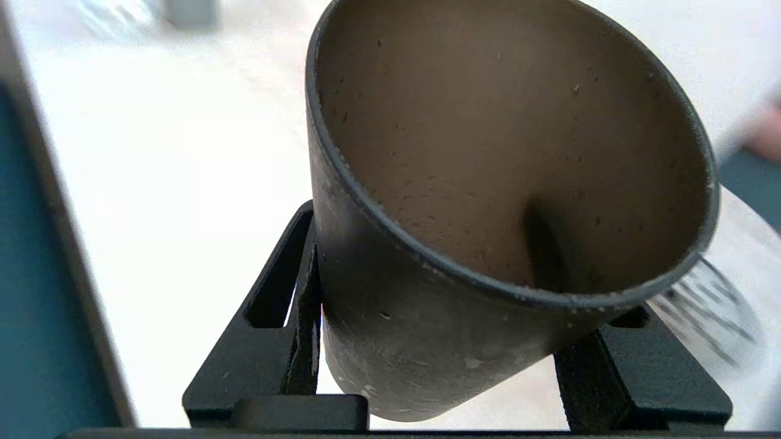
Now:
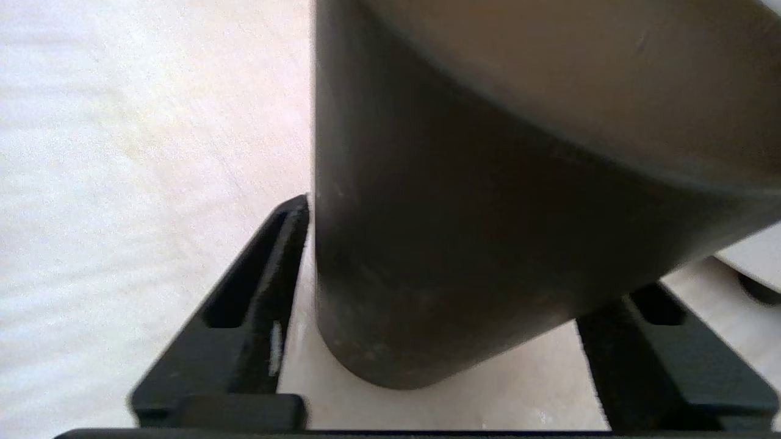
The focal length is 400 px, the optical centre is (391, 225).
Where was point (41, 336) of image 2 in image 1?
[123, 309]
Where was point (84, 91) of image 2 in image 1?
[128, 187]
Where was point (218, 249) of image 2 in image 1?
[203, 267]
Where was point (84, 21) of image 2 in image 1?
[124, 143]
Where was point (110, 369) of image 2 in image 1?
[155, 322]
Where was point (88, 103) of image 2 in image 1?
[131, 194]
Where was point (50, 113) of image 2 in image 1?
[112, 201]
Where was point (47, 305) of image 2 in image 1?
[124, 296]
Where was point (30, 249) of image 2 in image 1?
[112, 271]
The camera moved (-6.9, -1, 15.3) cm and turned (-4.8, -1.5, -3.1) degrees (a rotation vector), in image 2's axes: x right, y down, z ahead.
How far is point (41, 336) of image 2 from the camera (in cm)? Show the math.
Same point in image 1: (123, 309)
Lens distortion: small
With the camera's turn undone = (123, 309) rotated by (4.8, 1.5, 3.1) degrees = (138, 260)
Shift in x = 138 - 41 = 97 px
Pixels from centre = 138 - 391 = -253 px
Depth = (focal length * move right - pixels from centre * move ahead) / shift = (400 * (-6.9) - (-253) * 15.3) / 97 = (-2760 - (-3870.9)) / 97 = 1110.9 / 97 = 11.5 cm
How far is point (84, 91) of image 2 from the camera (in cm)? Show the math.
Same point in image 1: (128, 187)
Lens distortion: small
With the camera's turn undone = (128, 187) rotated by (4.8, 1.5, 3.1) degrees = (143, 140)
Shift in x = 143 - 84 = 59 px
Pixels from centre = 143 - 391 = -248 px
Depth = (focal length * move right - pixels from centre * move ahead) / shift = (400 * (-6.9) - (-248) * 15.3) / 59 = (-2760 - (-3794.4)) / 59 = 1034.4 / 59 = 17.5 cm
